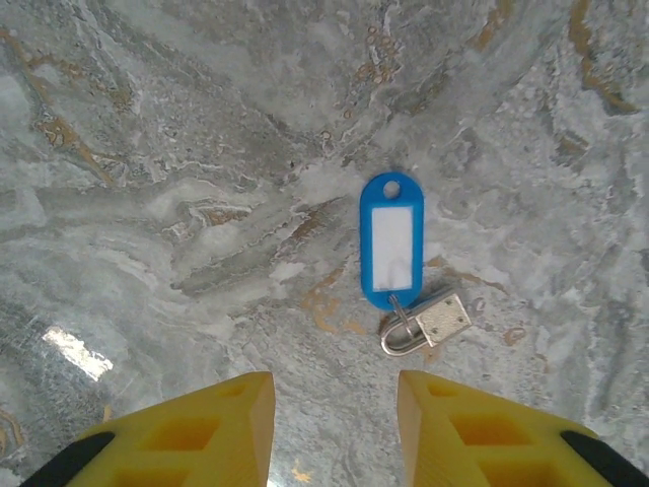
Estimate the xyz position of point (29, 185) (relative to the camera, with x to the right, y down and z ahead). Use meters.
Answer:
(-0.095, -0.019, 0.124)

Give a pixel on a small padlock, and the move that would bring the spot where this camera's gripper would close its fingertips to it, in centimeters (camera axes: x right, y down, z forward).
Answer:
(442, 319), offset (4.0, -0.8, 5.1)

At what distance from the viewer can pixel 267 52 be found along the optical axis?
12.3 cm

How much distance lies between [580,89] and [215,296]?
146mm

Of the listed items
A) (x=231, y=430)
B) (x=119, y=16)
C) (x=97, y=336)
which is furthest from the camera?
(x=97, y=336)

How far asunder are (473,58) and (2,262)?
16.8 cm

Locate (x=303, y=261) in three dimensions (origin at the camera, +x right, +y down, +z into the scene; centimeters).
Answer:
(-0.9, 0.6, 14.0)

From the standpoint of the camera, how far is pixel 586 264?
0.152 metres

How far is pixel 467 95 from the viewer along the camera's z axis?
133mm

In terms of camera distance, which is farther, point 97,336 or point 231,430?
point 97,336

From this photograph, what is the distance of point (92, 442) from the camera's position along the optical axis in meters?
0.061

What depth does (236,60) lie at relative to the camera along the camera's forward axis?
0.123m

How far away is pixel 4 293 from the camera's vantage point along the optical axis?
0.131 meters

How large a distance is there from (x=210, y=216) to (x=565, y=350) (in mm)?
148

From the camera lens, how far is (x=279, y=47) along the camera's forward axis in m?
0.123

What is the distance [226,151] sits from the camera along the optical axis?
129mm

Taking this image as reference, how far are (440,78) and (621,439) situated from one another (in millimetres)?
173

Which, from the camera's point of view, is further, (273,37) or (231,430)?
(273,37)
